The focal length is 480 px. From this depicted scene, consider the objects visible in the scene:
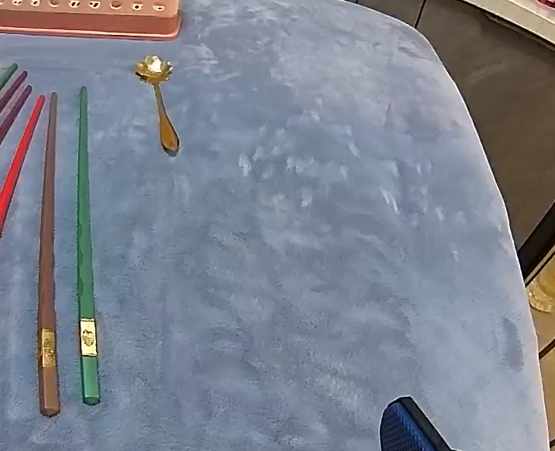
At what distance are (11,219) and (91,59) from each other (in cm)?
18.9

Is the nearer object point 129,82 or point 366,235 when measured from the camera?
point 366,235

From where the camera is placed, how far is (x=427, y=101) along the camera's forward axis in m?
0.444

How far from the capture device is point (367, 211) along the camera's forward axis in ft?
1.011

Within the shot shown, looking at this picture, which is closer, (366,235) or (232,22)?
(366,235)

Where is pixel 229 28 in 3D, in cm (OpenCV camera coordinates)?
(-4.1, -20.0, 45.7)

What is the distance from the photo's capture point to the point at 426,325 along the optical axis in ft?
0.846

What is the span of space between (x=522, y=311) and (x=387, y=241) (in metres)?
0.106

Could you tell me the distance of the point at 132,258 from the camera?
238 millimetres

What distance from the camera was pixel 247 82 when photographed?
1.259 ft

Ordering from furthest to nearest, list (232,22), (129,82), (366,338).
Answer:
(232,22) → (129,82) → (366,338)

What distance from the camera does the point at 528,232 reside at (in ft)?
3.805

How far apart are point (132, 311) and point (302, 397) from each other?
0.090 meters

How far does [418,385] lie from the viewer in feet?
0.756

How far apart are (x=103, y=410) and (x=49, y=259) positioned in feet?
0.278

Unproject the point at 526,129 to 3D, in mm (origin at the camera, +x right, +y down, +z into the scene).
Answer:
(557, -220, 949)

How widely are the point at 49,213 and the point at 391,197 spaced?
0.219m

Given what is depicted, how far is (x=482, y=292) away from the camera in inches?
11.33

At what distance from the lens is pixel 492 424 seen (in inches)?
8.92

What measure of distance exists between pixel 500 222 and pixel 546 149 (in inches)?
31.48

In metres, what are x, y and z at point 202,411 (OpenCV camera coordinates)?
(-0.030, 0.079, 0.193)

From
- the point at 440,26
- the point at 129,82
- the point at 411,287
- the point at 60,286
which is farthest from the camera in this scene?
the point at 440,26

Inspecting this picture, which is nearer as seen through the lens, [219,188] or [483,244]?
[219,188]
